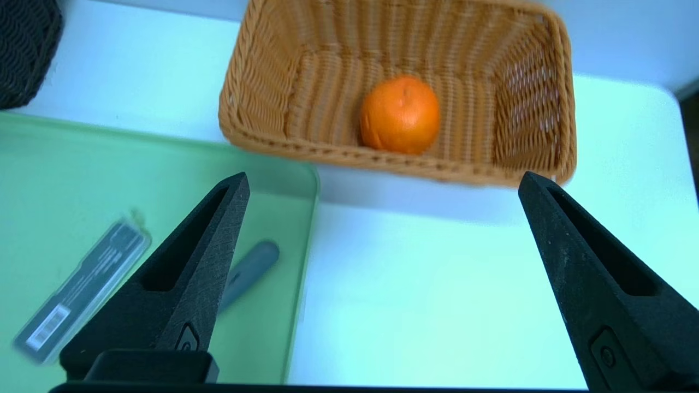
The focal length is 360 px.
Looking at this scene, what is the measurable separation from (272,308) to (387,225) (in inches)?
5.27

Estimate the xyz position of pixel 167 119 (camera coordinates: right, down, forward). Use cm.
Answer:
(-19.9, -8.5, 37.9)

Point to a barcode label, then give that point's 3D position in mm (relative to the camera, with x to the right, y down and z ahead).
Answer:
(48, 326), at (-251, 106, 290)

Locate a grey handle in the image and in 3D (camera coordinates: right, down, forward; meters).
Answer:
[252,268], at (-0.088, 0.061, 0.310)

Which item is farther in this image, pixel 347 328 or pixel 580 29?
pixel 580 29

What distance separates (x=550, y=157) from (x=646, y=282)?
254 millimetres

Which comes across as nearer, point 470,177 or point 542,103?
point 470,177

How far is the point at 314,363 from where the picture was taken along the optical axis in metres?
0.31

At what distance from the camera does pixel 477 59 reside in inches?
15.23

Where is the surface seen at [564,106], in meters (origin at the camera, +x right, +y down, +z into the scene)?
(0.182, -0.079, 0.301)

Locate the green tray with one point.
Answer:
(65, 164)

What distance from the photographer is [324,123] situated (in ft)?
1.24

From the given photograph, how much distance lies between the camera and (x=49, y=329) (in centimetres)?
28.9

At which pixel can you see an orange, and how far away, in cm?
(400,114), 30.1 cm

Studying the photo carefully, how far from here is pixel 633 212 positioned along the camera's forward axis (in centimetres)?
37.3

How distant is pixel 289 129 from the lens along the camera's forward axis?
14.60 inches

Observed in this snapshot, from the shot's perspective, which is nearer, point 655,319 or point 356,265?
point 655,319

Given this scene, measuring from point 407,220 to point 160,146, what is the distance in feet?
0.87

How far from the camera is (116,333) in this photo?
0.205 feet

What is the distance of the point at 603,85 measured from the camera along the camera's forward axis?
42.7cm

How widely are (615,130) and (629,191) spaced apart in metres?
0.07
